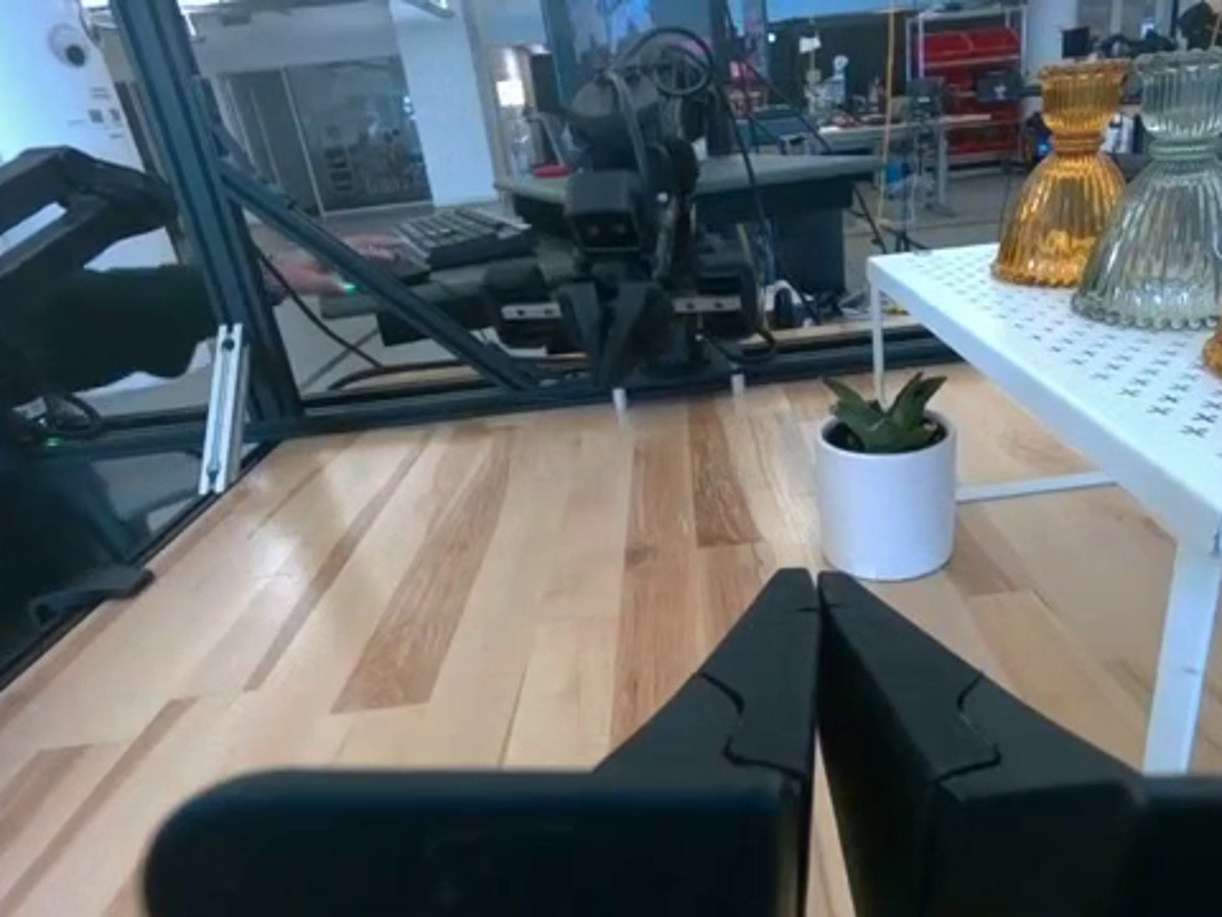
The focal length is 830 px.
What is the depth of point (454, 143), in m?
3.978
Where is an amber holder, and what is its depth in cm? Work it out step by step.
Pixel: (1067, 202)
Endpoints: (1044, 282), (1099, 62)
Size in pixels = sqrt((1099 - 1044)^2 + (282 - 62)^2) = 227 px
Actual size ≈ 9.4 cm
Depth = focal length * actual size / size in pixels = 830 * 9.4 / 227 = 34.4 cm
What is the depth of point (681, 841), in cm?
3.5
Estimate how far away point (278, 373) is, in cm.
71.5
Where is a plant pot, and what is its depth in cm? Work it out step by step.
Pixel: (884, 495)
Endpoints: (818, 496), (955, 496)
Size in pixels = 955 - 818 = 137 px
Actual size ≈ 7.2 cm
Depth = focal length * actual size / size in pixels = 830 * 7.2 / 137 = 43.6 cm
